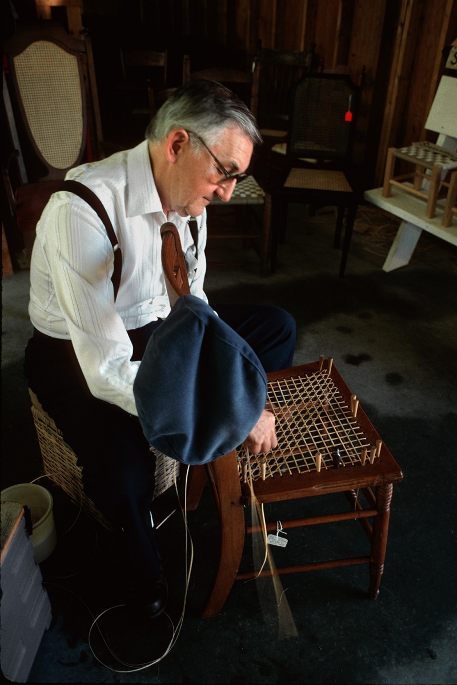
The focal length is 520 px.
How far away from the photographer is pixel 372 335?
2834 mm

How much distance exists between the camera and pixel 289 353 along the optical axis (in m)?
1.84

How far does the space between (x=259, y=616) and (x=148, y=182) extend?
1.28m

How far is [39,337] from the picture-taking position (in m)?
1.54

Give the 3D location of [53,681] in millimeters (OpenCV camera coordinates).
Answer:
(-459, 891, 1359)

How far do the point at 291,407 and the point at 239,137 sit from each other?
2.41 feet

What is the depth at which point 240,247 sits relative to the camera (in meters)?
3.82

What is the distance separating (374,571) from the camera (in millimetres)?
1491

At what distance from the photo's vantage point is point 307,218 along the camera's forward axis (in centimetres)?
430

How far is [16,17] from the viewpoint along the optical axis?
352 cm

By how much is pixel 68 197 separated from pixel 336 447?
932 millimetres

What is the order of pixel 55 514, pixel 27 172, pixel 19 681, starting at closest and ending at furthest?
pixel 19 681, pixel 55 514, pixel 27 172

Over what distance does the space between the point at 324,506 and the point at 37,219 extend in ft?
6.86

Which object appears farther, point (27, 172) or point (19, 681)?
point (27, 172)

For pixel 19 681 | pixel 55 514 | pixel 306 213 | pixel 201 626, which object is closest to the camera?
pixel 19 681

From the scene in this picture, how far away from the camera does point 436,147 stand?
319 cm

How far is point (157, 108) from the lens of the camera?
468 centimetres

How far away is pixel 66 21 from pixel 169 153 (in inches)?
159

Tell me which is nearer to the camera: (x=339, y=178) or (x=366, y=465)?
(x=366, y=465)

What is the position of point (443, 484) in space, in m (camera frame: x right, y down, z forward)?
(0.81, 0.54, 1.94)

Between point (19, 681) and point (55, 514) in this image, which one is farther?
point (55, 514)

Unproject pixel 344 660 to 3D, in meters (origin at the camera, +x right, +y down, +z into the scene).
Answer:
(0.32, 0.87, 1.41)

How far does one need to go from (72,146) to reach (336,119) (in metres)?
1.69
